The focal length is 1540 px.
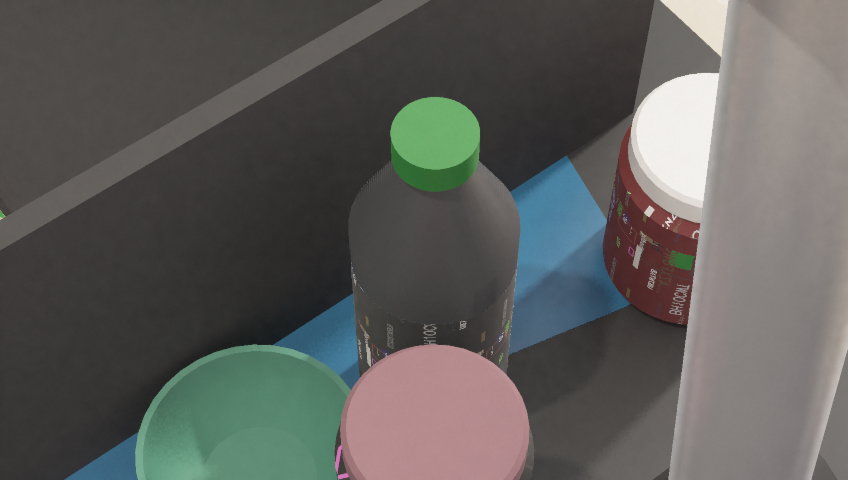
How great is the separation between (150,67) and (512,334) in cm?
23.1

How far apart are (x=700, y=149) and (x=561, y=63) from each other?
0.264 feet

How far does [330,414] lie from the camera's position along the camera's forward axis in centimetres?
64.4

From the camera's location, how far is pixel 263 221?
603mm

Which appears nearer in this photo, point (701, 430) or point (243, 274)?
point (701, 430)

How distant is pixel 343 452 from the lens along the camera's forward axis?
0.503 meters

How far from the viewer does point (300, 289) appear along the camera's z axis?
662mm

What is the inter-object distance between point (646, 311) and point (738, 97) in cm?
36.1

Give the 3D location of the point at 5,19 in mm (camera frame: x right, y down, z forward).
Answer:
(-212, -112, 779)

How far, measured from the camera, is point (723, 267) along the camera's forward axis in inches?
14.70

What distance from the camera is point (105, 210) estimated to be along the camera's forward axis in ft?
1.742

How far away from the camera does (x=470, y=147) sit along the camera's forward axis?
51.0 cm

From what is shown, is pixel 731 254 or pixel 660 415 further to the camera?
pixel 660 415

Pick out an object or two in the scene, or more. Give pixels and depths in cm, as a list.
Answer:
- bottle (434, 242): 53.3 cm

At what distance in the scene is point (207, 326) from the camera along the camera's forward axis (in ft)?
2.078

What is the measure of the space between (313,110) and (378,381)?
0.113 m

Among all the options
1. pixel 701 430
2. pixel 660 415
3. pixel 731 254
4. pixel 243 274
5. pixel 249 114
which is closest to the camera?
pixel 731 254

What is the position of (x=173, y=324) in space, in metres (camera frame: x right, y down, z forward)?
(-0.100, 0.034, 0.615)
